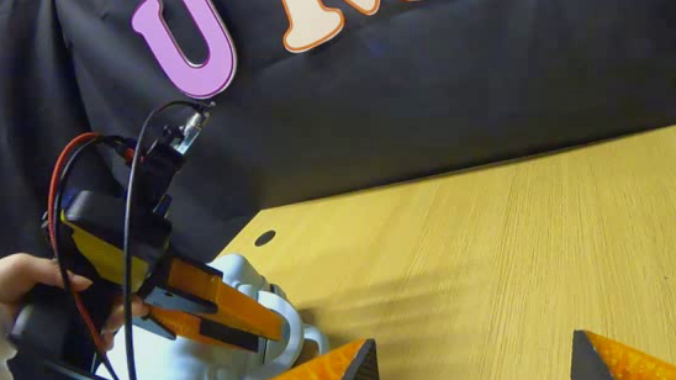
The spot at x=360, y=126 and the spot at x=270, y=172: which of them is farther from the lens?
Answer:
The spot at x=270, y=172 is deeper.
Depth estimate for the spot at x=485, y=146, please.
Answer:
Roughly 26.3 in.
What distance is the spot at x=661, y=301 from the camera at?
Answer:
Its depth is about 11.0 in.
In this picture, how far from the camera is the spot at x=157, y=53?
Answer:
34.6 in or so.
